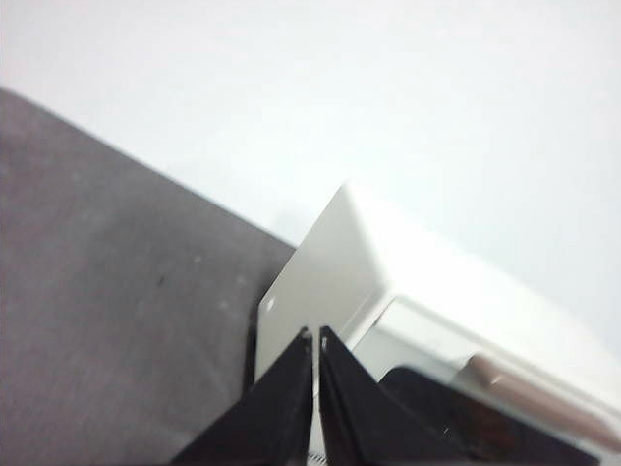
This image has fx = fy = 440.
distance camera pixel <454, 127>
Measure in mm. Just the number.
710

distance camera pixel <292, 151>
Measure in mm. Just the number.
720

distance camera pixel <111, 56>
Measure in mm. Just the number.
653

